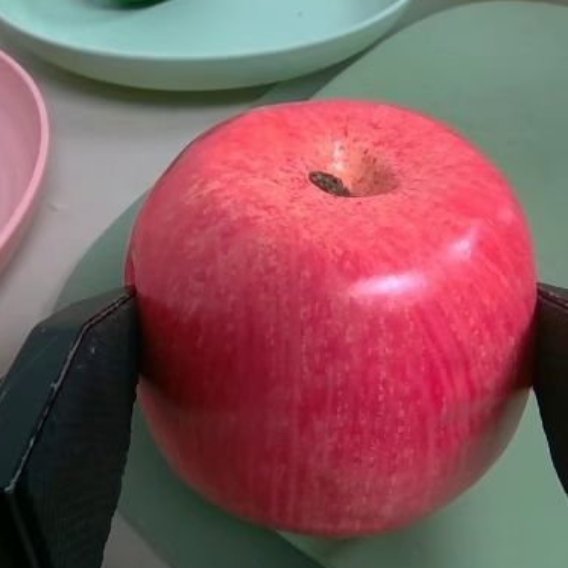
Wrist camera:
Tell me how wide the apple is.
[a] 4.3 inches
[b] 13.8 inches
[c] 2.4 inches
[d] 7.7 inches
[c]
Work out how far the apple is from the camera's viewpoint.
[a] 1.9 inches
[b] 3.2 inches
[b]
